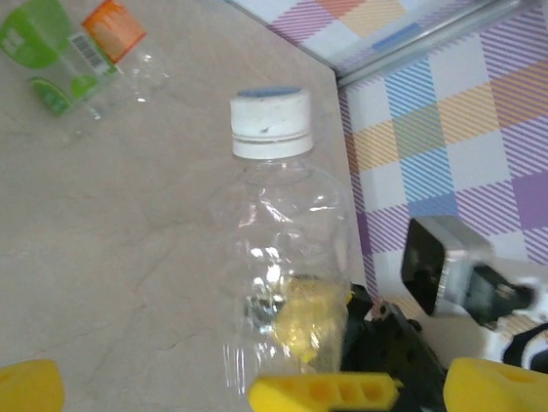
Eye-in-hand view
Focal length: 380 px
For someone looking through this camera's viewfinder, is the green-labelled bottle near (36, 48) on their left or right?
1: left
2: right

1

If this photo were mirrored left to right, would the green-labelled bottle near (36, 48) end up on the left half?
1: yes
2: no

2

